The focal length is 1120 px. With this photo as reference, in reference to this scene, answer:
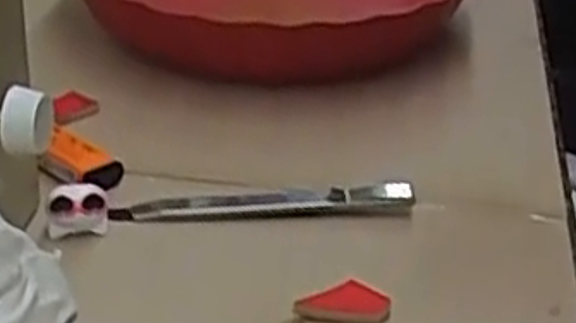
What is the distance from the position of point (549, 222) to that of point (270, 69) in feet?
0.53

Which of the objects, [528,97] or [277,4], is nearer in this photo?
[528,97]

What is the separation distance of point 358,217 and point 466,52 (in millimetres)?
194

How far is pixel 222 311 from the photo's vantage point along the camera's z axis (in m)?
0.49

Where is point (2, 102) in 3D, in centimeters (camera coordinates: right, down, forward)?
(-10.7, -2.2, 41.6)

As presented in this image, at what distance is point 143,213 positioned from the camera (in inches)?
18.74

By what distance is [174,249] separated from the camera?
1.570ft

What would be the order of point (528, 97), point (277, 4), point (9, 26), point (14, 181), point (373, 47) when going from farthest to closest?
point (277, 4), point (528, 97), point (373, 47), point (14, 181), point (9, 26)

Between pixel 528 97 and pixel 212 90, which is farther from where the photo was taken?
pixel 528 97

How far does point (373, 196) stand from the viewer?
485 mm

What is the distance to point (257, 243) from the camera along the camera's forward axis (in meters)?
0.48

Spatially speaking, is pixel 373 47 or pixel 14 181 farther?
pixel 373 47

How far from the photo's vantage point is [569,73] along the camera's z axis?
96.0 centimetres

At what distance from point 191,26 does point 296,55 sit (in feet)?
0.18

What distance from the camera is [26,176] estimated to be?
486mm

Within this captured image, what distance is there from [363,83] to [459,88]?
73 mm

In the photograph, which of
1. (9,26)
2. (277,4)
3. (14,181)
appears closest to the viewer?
(9,26)

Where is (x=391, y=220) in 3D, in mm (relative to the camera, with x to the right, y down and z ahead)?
(45, 26, 488)

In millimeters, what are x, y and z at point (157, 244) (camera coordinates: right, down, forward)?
(-56, 36, 478)

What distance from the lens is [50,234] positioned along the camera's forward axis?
46.2 centimetres

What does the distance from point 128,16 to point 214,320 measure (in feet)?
0.56

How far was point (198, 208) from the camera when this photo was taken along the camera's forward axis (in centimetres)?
47.5

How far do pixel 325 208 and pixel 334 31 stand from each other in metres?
0.11
